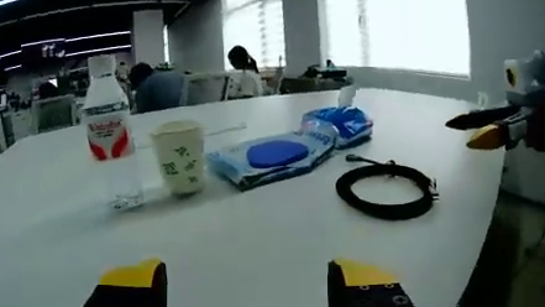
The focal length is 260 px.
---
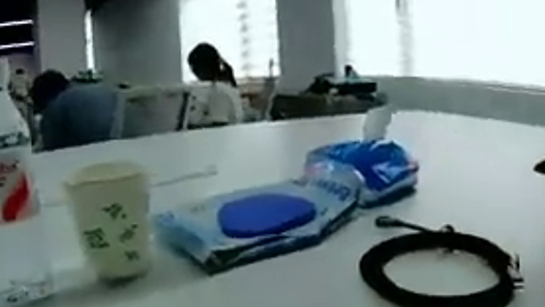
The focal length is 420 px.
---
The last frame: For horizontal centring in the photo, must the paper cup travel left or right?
right
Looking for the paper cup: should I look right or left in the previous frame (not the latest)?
left
